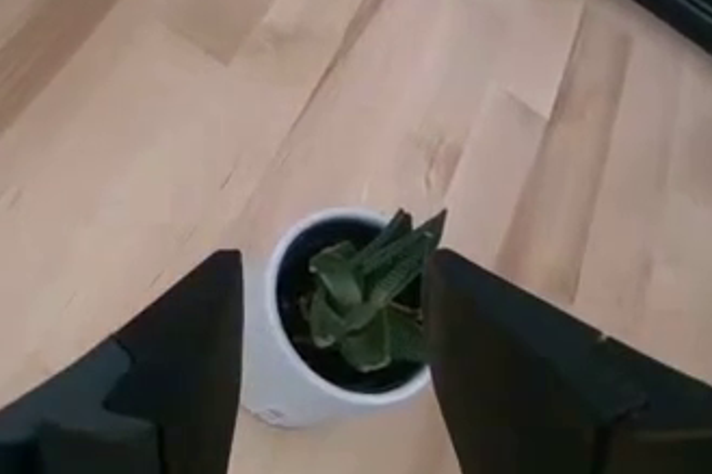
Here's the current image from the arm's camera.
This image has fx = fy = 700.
Compute the x-y correction (tool frame, no approach) needed to point the gripper at the green plant at pixel <347, 317>. No need to be exact.
Right 15 millimetres and down 79 millimetres.

Along the approach axis only, how far from the fingertips to the green plant at pixel <347, 317>? No need to be exact.
Approximately 117 millimetres.

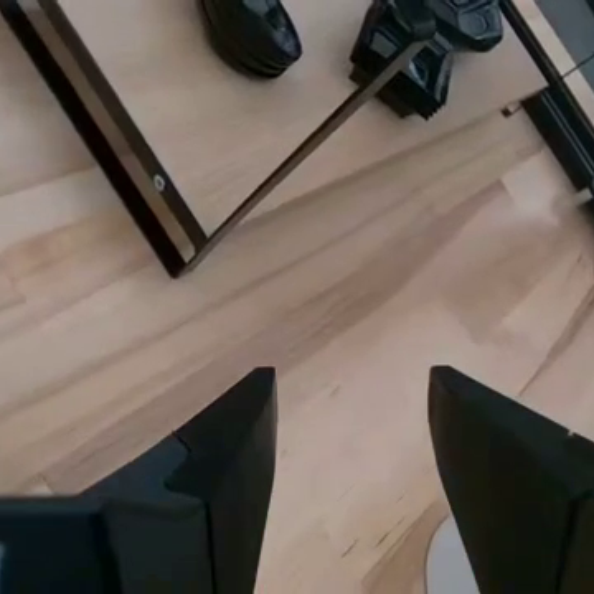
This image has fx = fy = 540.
Compute the x-y correction (tool frame, no approach) needed to point the gripper at the teardrop plate at pixel <446, 566>. No need to be exact.
Right 66 millimetres and down 183 millimetres.

Along the approach axis only, how far from the fingertips to the teardrop plate at pixel <446, 566>? No need to be exact.
Approximately 131 millimetres.

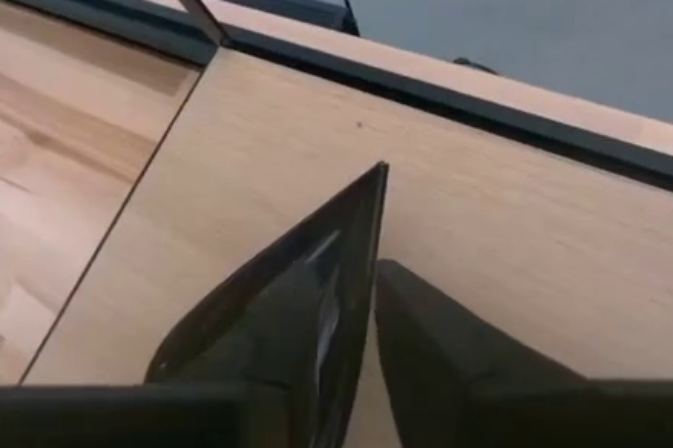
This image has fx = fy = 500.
Along the approach axis only, how far from the fingertips to the plate at pixel <348, 287>? No need to be exact.
Approximately 14 millimetres.

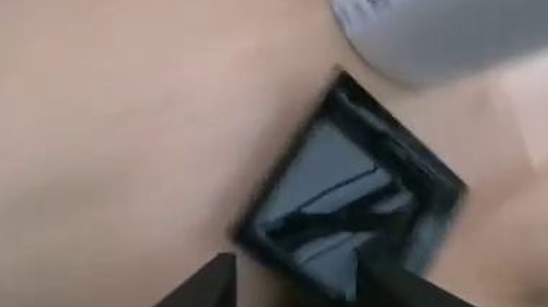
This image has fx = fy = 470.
Along the approach axis only, how far from the fingertips to the white cup at pixel <470, 5>? No need to be exact.
Approximately 31 millimetres.

